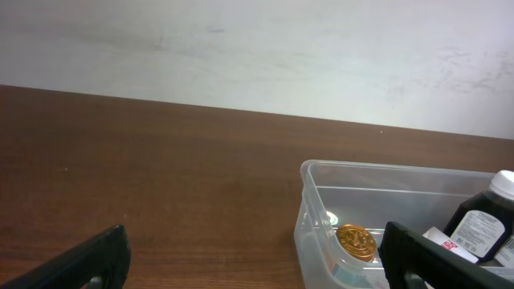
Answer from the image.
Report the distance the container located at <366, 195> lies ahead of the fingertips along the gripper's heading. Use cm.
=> 17.5 cm.
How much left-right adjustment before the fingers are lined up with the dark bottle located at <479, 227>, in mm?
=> Right by 257 mm.
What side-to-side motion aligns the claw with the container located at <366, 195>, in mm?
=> Right by 127 mm.
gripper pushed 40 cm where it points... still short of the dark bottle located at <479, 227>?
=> No.
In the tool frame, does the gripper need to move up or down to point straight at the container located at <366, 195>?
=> Down.
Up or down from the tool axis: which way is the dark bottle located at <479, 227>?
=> Down.
